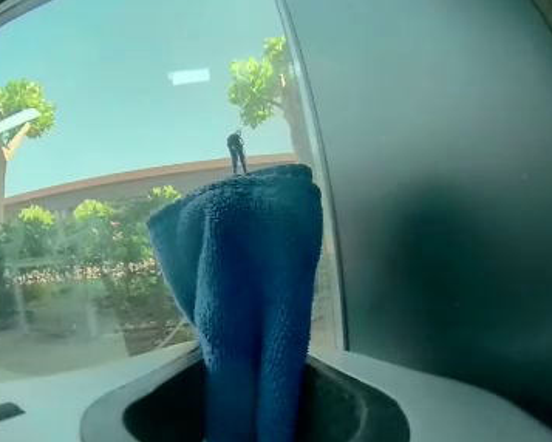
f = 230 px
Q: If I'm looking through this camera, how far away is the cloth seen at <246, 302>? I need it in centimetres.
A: 7.6 centimetres
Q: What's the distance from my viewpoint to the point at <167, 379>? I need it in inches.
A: 2.3 inches
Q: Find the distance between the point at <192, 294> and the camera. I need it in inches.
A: 3.4 inches
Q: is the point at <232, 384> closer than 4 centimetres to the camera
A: no
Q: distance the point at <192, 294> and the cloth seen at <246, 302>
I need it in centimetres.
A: 2.6 centimetres
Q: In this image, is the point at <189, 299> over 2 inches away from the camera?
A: yes
